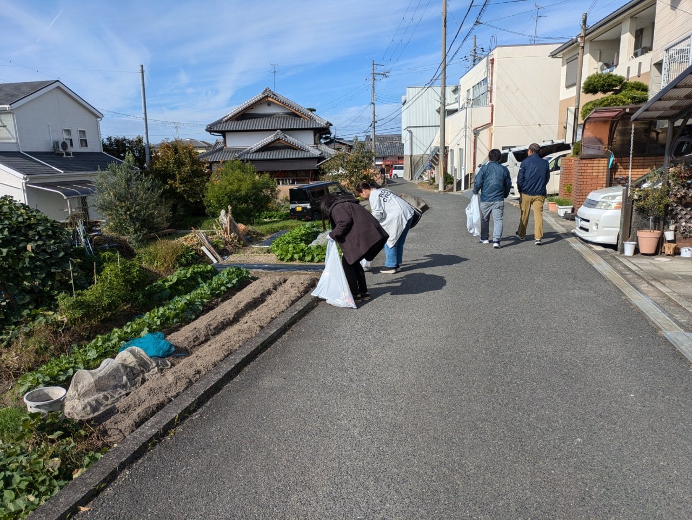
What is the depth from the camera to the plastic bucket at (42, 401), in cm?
426.6
